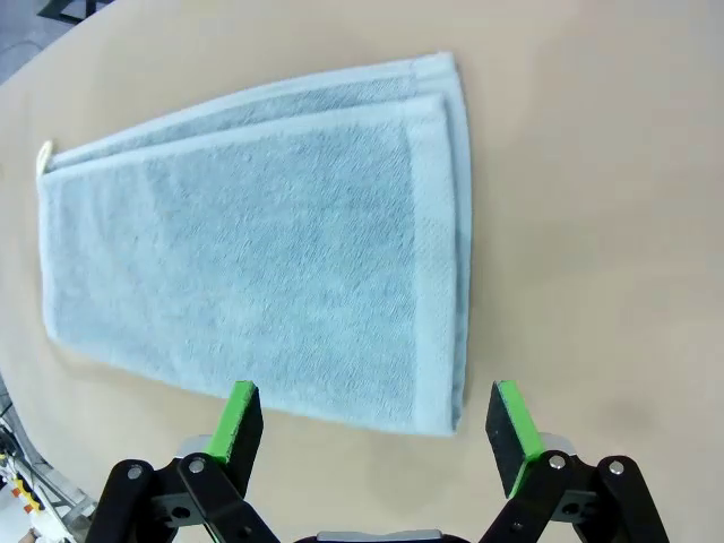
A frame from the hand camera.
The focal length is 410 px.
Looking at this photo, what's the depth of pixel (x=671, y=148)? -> approximately 13.0 centimeters
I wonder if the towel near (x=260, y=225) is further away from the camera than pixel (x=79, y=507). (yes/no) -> no
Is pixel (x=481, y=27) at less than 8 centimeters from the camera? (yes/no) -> no
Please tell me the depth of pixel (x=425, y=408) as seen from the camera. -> approximately 20.5 centimeters
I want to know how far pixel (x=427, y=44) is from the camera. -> approximately 15.4 centimeters
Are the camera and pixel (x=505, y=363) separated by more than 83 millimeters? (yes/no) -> yes
